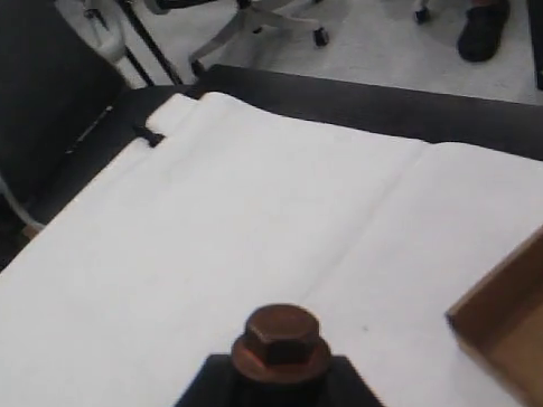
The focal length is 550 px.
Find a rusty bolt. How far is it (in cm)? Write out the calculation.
Position in the image: (281, 349)
Opposite edges: (235, 343), (326, 343)
Size in the image = 326 - 235 = 91 px
Actual size ≈ 1.9 cm
Distance = focal length × actual size / size in the image = 550 × 1.9 / 91 = 11.5 cm
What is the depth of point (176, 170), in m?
0.640
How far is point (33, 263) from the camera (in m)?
0.652
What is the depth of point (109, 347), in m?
0.509
